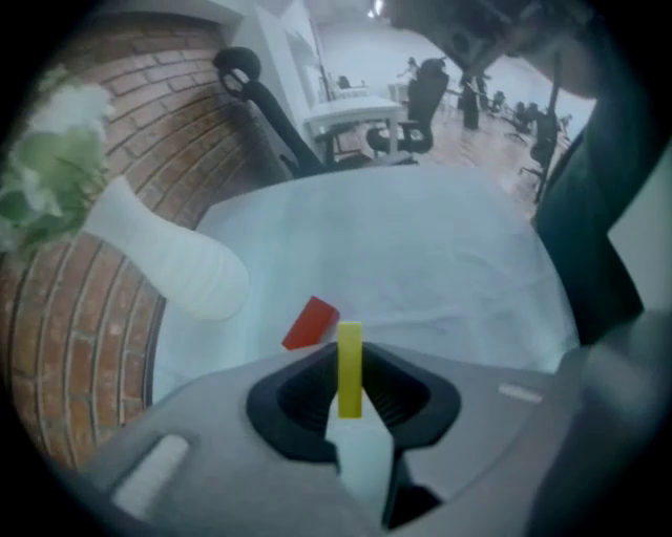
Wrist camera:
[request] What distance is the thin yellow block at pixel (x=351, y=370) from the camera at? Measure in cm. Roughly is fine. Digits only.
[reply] 10
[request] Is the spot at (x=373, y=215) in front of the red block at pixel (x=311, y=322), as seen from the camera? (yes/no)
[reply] No.
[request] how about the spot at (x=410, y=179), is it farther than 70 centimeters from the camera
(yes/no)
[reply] No.
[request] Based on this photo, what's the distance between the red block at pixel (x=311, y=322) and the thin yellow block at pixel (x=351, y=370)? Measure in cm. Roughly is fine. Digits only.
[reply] 7
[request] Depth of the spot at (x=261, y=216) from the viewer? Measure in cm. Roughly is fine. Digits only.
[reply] 30
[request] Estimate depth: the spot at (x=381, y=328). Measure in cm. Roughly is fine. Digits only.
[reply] 17
